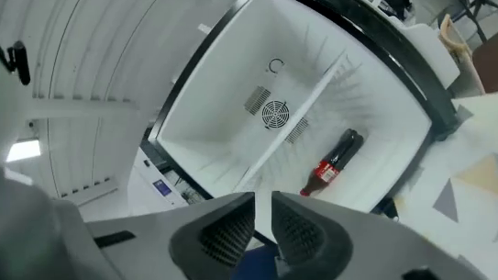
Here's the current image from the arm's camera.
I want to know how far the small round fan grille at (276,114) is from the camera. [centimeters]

About 40.1 cm.

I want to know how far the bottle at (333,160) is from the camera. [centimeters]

About 34.3 cm.

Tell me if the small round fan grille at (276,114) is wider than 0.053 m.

Yes.

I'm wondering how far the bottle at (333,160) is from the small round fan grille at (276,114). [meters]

About 0.203 m.

